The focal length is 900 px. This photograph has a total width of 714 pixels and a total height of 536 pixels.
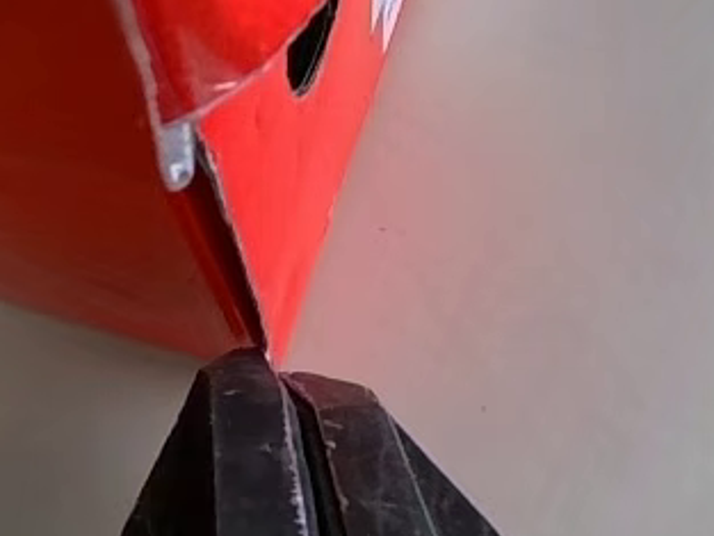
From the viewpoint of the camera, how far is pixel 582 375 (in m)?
0.131

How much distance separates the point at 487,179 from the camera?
145mm

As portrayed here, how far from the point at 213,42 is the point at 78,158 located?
0.015 m

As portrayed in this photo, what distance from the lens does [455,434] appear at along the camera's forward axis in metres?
0.127

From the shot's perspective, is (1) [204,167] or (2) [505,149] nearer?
(1) [204,167]

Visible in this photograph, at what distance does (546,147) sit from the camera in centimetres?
14.8

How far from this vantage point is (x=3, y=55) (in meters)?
0.063

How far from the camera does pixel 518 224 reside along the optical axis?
0.464 feet

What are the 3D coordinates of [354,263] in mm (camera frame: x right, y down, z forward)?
(-1, -1, 137)

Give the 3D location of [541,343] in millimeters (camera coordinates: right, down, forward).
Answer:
(26, 11, 133)

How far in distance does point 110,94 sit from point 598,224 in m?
0.095

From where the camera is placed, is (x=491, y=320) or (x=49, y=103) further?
(x=491, y=320)

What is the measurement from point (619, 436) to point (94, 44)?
0.094 m

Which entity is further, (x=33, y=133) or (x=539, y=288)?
(x=539, y=288)

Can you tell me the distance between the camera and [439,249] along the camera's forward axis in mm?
139

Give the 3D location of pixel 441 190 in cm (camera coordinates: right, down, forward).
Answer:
(1.3, -1.2, 14.4)

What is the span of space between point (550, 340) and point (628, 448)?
1.8 centimetres

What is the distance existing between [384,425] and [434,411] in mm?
50

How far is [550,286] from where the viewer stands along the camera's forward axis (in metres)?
0.137

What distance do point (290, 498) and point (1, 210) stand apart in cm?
4.1

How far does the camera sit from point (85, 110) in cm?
6.4
